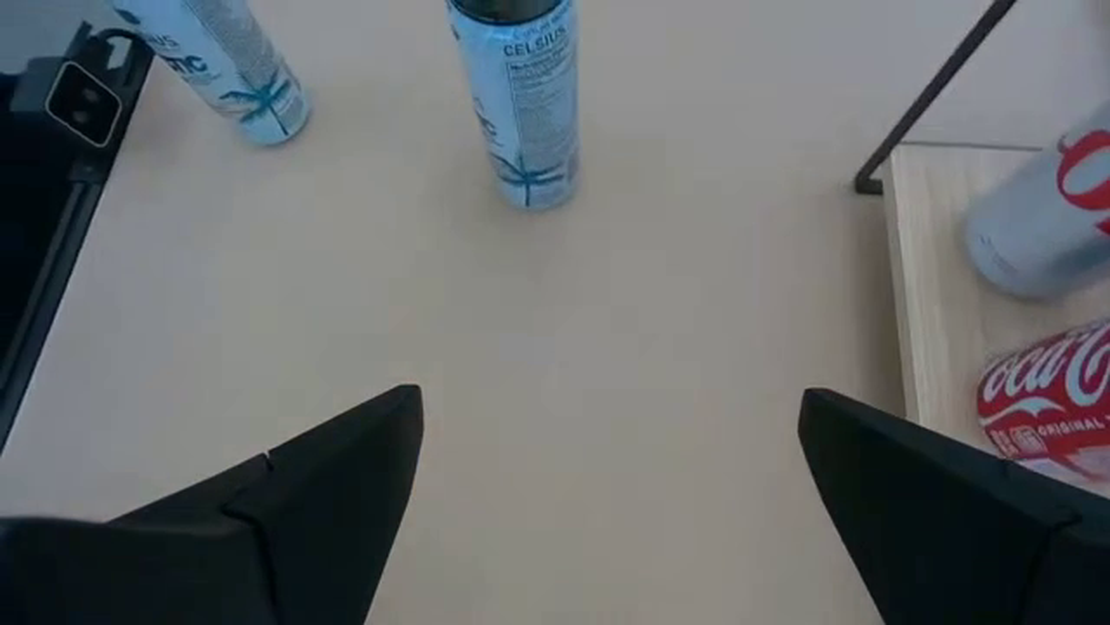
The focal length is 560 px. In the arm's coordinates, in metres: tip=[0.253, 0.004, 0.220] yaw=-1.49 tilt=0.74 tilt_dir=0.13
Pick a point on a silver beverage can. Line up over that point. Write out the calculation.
Silver beverage can: pixel (1038, 223)
Going straight down, the gripper lands at: (599, 494)
Gap right in the image ~ 0.208 m
Gap up in the image ~ 0.117 m
Image right, in the arm's axes = (cos(yaw), sin(yaw)) = (cos(-1.49), sin(-1.49)) = (0.081, -0.997)
Image up, in the arm's axes = (-sin(yaw), cos(yaw)) = (0.997, 0.081)
Move = gap right * image right + gap up * image up = 0.208 * (0.081, -0.997) + 0.117 * (0.997, 0.081) = (0.133, -0.198) m
Target = tip + move = (0.253, 0.004) + (0.133, -0.198) = (0.386, -0.194) m
Length of the move = sqrt(0.133**2 + (-0.198)**2) = 0.239 m
Lined up to begin with (within 0.02 m)? 0.239 >= 0.02, so no
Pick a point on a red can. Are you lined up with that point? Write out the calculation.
Red can: pixel (1043, 400)
Going straight down, the gripper lands at: (599, 494)
Gap right in the image ~ 0.193 m
Gap up in the image ~ 0.034 m
Image right, in the arm's axes = (cos(yaw), sin(yaw)) = (cos(-1.49), sin(-1.49)) = (0.081, -0.997)
Image up, in the arm's axes = (-sin(yaw), cos(yaw)) = (0.997, 0.081)
Move = gap right * image right + gap up * image up = 0.193 * (0.081, -0.997) + 0.034 * (0.997, 0.081) = (0.050, -0.190) m
Target = tip + move = (0.253, 0.004) + (0.050, -0.190) = (0.303, -0.186) m
Length of the move = sqrt(0.050**2 + (-0.190)**2) = 0.196 m
Lined up (within 0.02 m)? 0.196 >= 0.02, so no
